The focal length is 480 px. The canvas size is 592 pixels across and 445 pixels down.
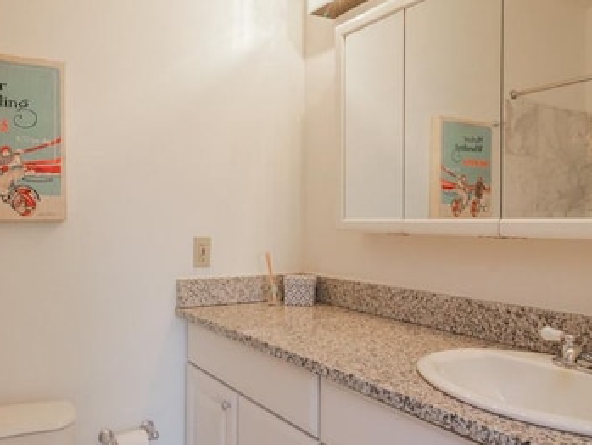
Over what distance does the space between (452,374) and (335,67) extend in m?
1.19

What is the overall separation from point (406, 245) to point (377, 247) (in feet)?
0.41

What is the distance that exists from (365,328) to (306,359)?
1.35 ft

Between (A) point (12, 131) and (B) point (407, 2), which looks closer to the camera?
(A) point (12, 131)

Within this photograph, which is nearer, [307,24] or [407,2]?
[407,2]

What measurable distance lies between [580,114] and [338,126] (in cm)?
78

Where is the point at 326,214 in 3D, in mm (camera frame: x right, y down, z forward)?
(103, -29, 1992)

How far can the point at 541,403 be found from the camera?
1179mm

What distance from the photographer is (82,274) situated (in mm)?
1507

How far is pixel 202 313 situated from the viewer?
1660 millimetres

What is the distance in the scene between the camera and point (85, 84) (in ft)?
4.97

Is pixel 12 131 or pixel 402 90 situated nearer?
pixel 12 131

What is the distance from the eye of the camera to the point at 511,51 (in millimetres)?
1404

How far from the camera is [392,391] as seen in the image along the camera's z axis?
0.97 m

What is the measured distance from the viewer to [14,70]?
1.36m

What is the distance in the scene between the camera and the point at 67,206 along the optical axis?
1457mm

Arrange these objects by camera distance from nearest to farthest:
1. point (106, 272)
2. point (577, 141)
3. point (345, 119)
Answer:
point (577, 141), point (106, 272), point (345, 119)

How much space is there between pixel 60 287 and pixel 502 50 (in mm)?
1459

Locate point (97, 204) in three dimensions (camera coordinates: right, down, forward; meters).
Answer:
(-0.67, -0.06, 1.54)

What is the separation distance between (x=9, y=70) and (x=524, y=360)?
160cm

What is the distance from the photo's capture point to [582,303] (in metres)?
1.30

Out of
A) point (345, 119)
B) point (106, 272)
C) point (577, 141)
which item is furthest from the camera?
point (345, 119)

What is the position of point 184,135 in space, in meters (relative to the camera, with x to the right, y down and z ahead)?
(-0.42, -0.32, 1.73)
